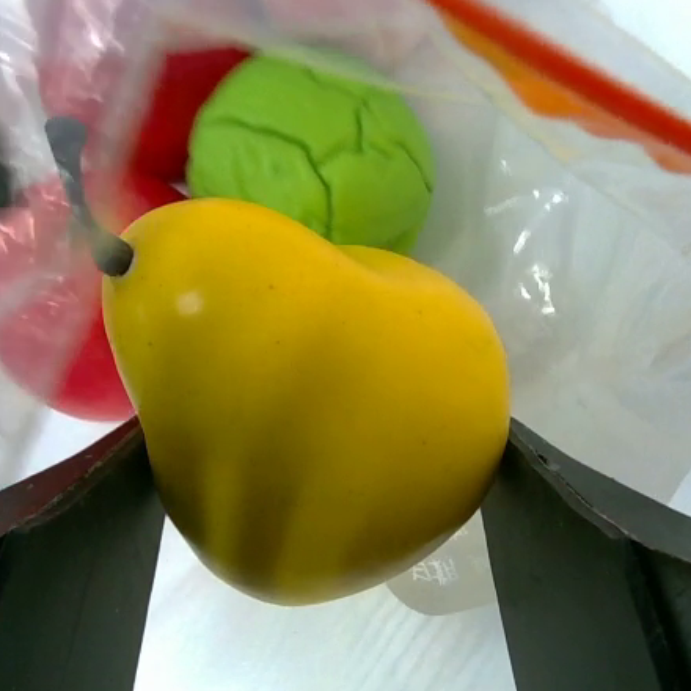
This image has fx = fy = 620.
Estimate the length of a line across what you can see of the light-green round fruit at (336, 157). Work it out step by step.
Actual size ≈ 6.7 cm
Edge pixels: (199, 113), (432, 189)
Size in the image = √((432 − 199)² + (189 − 113)²) = 245 px
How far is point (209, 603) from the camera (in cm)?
21.4
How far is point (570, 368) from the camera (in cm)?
18.1
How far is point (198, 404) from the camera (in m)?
0.10
